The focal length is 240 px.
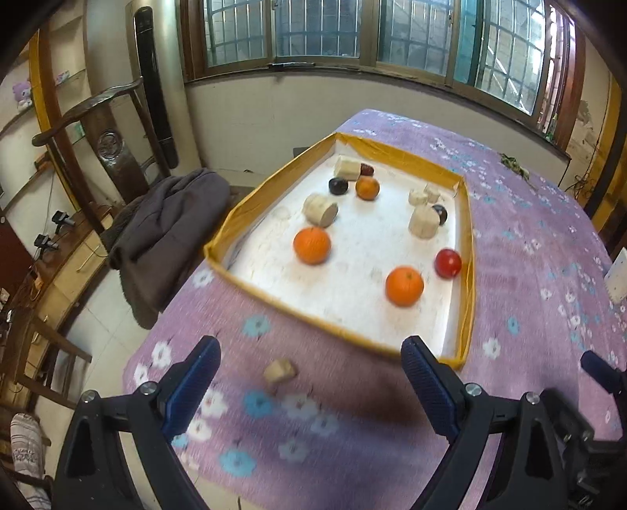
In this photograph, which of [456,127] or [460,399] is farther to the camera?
[456,127]

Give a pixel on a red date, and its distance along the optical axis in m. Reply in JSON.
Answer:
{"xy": [366, 170], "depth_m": 0.331}

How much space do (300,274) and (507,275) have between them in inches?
10.31

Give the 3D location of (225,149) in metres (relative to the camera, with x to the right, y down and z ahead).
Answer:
(-0.675, -0.967, 1.680)

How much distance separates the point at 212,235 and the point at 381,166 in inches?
19.57

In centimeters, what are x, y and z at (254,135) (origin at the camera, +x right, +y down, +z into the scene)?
(-39.5, -96.5, 151.1)

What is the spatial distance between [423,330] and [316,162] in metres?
0.28

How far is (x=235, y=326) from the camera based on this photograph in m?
0.19

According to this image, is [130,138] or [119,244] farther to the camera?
[130,138]

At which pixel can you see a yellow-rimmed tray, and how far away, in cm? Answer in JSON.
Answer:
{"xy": [274, 184], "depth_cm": 26.1}

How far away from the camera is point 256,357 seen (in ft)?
0.58

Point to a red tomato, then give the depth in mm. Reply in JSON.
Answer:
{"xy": [448, 263], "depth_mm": 212}

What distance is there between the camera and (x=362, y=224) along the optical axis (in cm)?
27.0

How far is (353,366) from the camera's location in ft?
0.57

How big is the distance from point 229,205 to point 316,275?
620 mm

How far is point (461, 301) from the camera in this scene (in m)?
0.19

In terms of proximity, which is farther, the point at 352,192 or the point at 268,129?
the point at 268,129

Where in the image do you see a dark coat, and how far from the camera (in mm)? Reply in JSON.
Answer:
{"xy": [169, 220], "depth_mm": 584}

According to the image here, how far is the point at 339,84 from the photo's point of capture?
106.6 cm

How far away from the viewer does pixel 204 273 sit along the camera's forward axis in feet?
0.74

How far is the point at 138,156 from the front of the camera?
1.35 m
